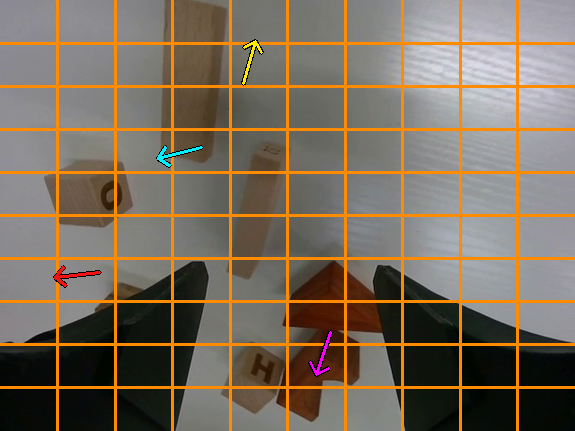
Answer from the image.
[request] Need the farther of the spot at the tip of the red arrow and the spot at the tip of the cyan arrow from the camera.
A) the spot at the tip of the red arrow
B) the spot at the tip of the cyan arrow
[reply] A
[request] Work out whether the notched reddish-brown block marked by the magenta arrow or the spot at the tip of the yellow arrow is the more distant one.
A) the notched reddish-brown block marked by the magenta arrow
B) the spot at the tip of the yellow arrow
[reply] A
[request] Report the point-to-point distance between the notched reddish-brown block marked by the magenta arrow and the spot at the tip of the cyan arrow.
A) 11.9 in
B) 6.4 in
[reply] B
